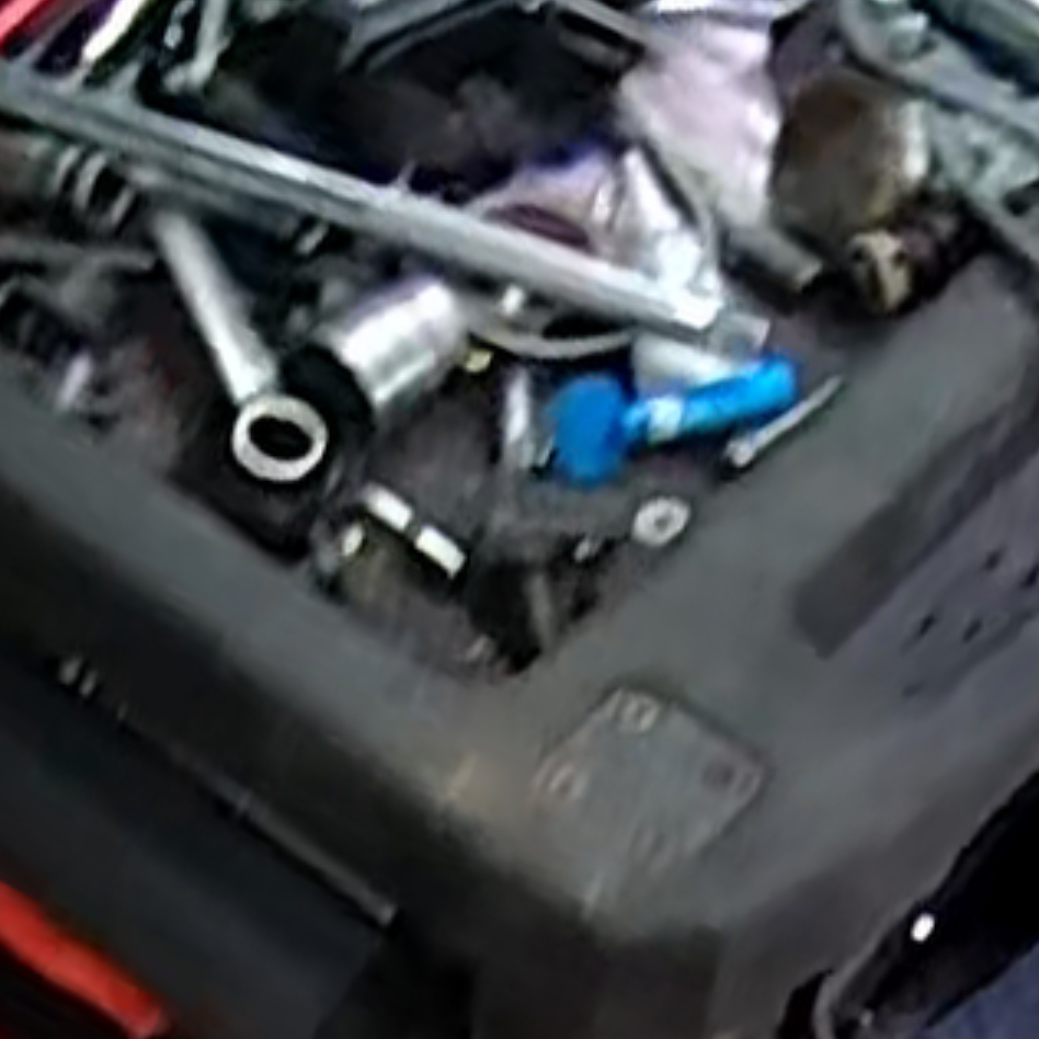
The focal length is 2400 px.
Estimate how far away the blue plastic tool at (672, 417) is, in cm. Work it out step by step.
Edge pixels: (543, 428), (800, 399)
Actual size across the view ~ 7.7 cm
Size in the image = sqrt((800 - 543)**2 + (428 - 399)**2) = 259 px
Distance from the camera = focal length * actual size / size in the image = 2400 * 7.7 / 259 = 71.4 cm
